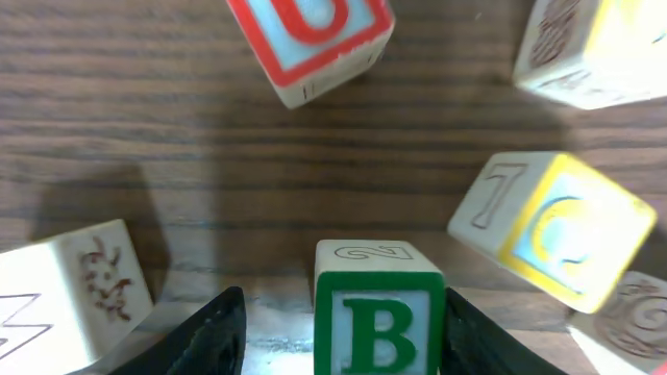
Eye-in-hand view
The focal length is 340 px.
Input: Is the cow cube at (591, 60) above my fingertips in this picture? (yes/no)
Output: Yes.
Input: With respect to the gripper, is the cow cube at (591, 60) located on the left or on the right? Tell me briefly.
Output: Pretty sure it's right.
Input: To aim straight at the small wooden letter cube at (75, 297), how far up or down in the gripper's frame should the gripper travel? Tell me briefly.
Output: Nudge it 0.7 in up.
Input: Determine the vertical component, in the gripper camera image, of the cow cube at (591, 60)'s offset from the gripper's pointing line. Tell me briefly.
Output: Offset is 2.5 in up.
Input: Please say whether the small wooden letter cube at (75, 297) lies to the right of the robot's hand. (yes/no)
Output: no
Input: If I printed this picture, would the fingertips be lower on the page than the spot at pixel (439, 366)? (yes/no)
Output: No.
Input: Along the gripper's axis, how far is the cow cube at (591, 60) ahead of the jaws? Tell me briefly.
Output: 0.5 in along the approach axis.
